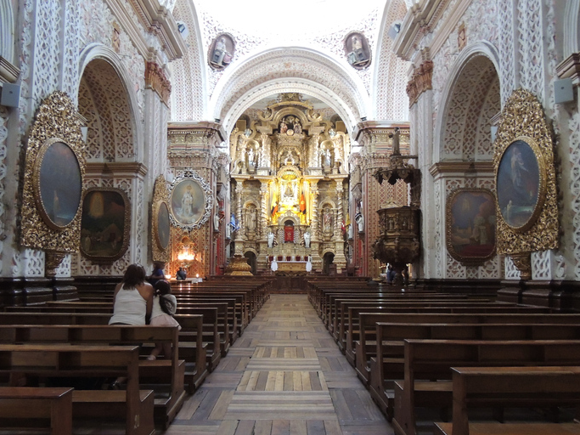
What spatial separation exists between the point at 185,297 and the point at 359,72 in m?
14.9

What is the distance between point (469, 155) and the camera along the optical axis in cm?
1007

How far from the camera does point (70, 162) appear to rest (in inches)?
258

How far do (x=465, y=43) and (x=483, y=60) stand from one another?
18.3 inches

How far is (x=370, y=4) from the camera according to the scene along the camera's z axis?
1858 centimetres

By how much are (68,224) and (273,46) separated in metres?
14.9

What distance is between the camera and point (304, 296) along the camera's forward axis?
17.9m

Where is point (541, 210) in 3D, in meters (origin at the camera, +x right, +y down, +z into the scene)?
(2.84, -0.08, 5.70)

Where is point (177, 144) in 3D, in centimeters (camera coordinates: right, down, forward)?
(-438, -282, 1924)

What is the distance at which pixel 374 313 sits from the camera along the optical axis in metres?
4.32

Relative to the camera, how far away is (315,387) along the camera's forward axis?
408cm

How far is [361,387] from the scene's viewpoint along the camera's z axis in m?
4.09

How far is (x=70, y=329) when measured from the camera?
3.15 metres

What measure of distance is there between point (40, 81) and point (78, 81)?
1.32m

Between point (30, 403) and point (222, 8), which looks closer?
point (30, 403)

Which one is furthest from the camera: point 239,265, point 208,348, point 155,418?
point 239,265

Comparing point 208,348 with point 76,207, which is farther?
point 76,207

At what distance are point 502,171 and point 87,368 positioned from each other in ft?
19.2

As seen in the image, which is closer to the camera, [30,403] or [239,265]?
[30,403]

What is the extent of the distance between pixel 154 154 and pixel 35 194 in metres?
5.18

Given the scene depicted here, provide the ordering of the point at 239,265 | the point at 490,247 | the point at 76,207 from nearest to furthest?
the point at 76,207
the point at 490,247
the point at 239,265

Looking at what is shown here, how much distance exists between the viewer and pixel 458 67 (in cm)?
923

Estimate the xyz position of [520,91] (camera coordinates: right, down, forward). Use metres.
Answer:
(2.85, -1.56, 6.22)
